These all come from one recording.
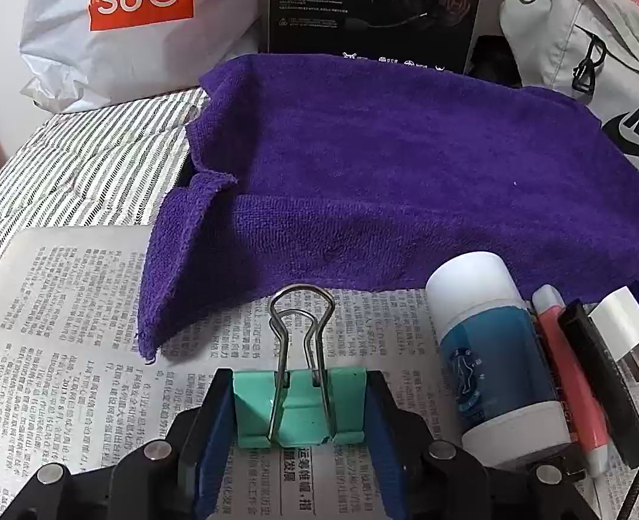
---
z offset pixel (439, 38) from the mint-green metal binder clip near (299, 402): 216 mm
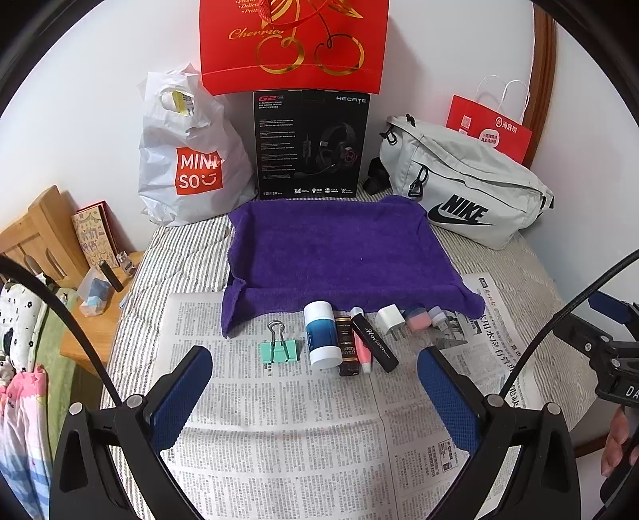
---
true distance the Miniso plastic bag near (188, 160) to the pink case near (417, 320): 435 mm
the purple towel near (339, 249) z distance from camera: 404 mm
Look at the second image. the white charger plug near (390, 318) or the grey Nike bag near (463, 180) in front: The white charger plug
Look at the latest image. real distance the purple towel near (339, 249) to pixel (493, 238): 340 mm
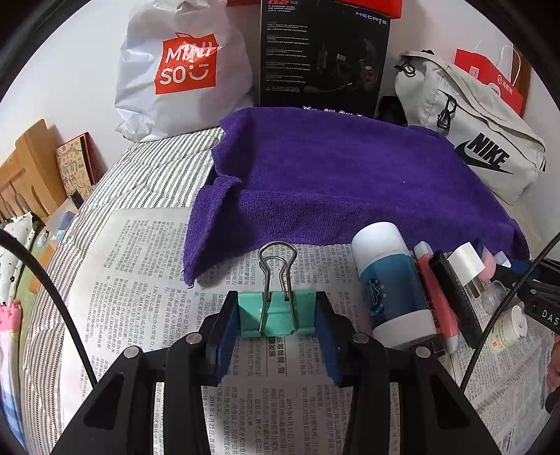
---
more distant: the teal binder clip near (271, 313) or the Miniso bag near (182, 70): The Miniso bag
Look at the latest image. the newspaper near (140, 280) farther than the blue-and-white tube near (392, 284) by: 28 mm
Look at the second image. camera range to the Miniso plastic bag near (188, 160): 339 mm
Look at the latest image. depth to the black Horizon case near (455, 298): 102 mm
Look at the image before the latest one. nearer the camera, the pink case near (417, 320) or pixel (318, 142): The pink case near (417, 320)
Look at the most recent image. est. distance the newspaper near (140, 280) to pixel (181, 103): 251 mm
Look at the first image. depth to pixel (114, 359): 122 mm
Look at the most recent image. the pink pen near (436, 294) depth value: 113 mm
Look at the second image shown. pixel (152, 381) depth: 242 mm
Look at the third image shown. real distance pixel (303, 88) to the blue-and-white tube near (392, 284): 335 mm
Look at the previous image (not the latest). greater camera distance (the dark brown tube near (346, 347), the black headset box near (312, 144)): The black headset box
